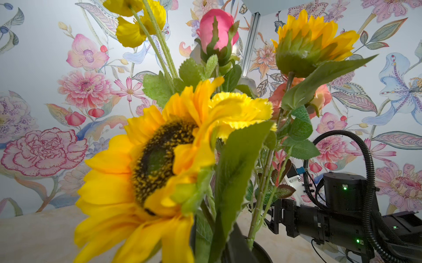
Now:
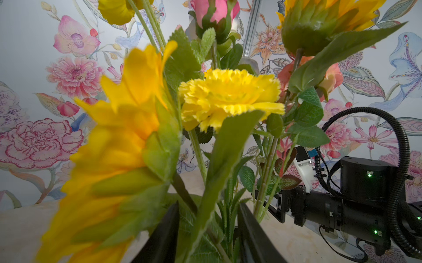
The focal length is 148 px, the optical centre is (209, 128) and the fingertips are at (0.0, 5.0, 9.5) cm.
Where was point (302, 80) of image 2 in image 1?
[294, 99]
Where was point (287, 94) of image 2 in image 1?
[280, 111]
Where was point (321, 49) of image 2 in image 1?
[308, 74]
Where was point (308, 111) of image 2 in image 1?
[300, 126]
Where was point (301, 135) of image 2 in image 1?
[295, 148]
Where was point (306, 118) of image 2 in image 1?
[298, 133]
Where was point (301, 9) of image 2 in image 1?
[290, 40]
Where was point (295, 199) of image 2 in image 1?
[286, 211]
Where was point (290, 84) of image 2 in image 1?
[283, 102]
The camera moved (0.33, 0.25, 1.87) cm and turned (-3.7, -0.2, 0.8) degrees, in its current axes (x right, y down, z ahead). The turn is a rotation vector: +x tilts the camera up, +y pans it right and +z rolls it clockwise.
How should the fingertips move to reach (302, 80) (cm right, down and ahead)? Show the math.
Same point in image 1: (294, 99)
Lens distortion: small
Without the rotation = (294, 99) rotated by (3.7, 0.2, -0.8) degrees = (296, 88)
Shift in y = 88 − 80 = 8 px, too small to triangulate
Estimated depth ≈ 15.3 cm
Right of the camera ≈ 9.7 cm
Down from the camera ≈ -4.7 cm
Offset = (right, down, depth) − fingertips = (9.7, -4.7, 15.3) − (0.0, 5.0, 9.5) = (9.7, -9.7, 5.8) cm
Between the fingers? no
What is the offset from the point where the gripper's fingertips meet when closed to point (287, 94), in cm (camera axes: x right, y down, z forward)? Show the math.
Same point in image 1: (280, 111)
Lens distortion: small
Without the rotation = (280, 111) rotated by (3.7, 0.2, -0.8) degrees = (281, 100)
Shift in x = 281 − 287 = -6 px, too small to triangulate
Estimated depth ≈ 16.5 cm
Right of the camera ≈ 8.7 cm
Down from the camera ≈ -3.5 cm
Offset = (right, down, depth) − fingertips = (8.7, -3.5, 16.5) − (0.0, 5.0, 9.5) = (8.7, -8.5, 7.0) cm
Between the fingers? no
